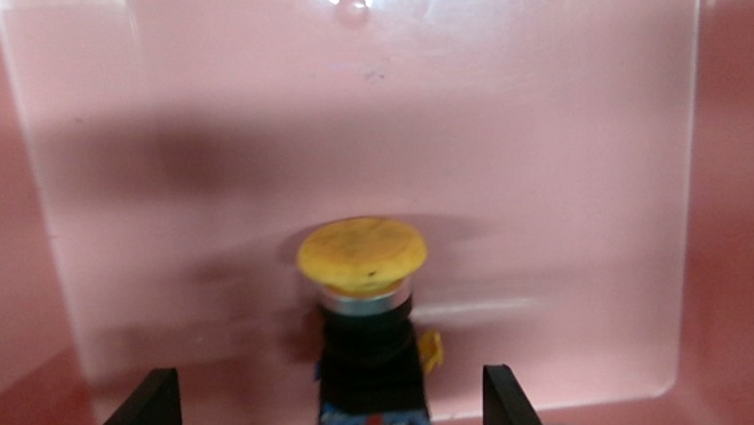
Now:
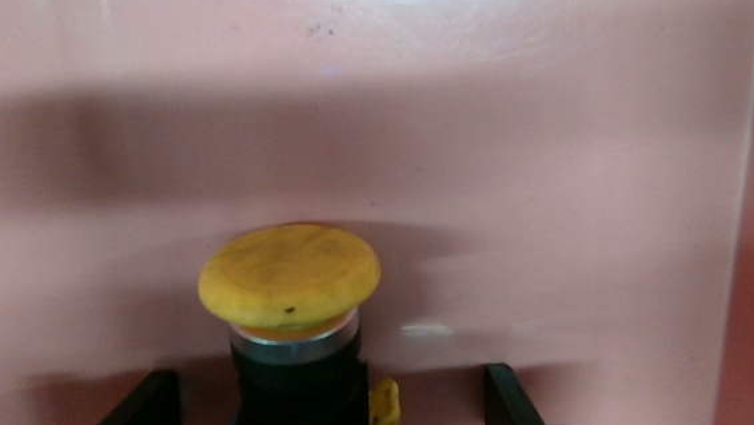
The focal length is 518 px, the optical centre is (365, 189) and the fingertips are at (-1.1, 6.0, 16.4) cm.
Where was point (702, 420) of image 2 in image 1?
[668, 359]
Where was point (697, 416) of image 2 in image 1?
[664, 356]
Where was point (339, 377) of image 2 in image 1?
[399, 325]
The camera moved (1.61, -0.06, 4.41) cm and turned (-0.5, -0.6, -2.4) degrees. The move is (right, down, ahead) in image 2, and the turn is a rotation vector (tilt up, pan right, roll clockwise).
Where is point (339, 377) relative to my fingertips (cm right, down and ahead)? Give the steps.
Match in image 1: (399, 325)
Lens distortion: small
Without the rotation = (399, 325) rotated by (0.5, 0.6, 2.4) degrees = (399, 322)
Parallax in x = 399 - 339 = 60 px
Pixels from centre = 399 - 365 = 34 px
Depth = (focal length * move right - pixels from centre * move ahead) / parallax = (518 * 1.61 - 34 * 4.41) / 60 = (833.98 - 149.94) / 60 = 684.04 / 60 = 11.4 cm
Right of the camera = (x - centre x) * depth / focal length = (339 - 365) * 11.4 / 518 = -0.6 cm
Down from the camera = (y - centre y) * depth / focal length = (377 - 189) * 11.4 / 518 = 4.1 cm
From the fingertips = (right, down, depth) - fingertips = (-0.6, 4.1, 11.4) - (-1.1, 6.0, 16.4) = (0.5, -1.9, -5.0) cm
If I closed now, would that point be between the fingertips? no
